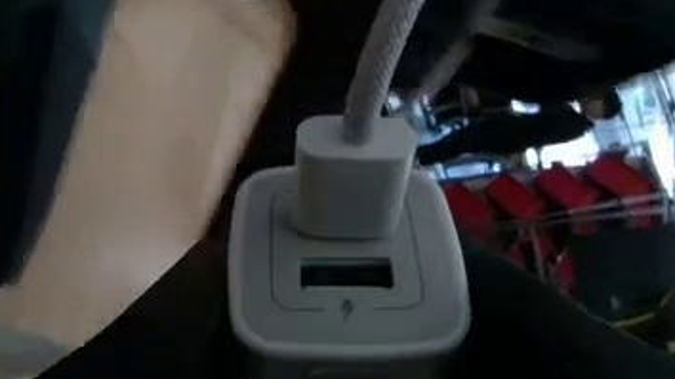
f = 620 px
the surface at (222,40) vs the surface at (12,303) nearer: surface at (12,303)
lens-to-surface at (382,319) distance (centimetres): 8
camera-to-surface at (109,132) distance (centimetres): 23
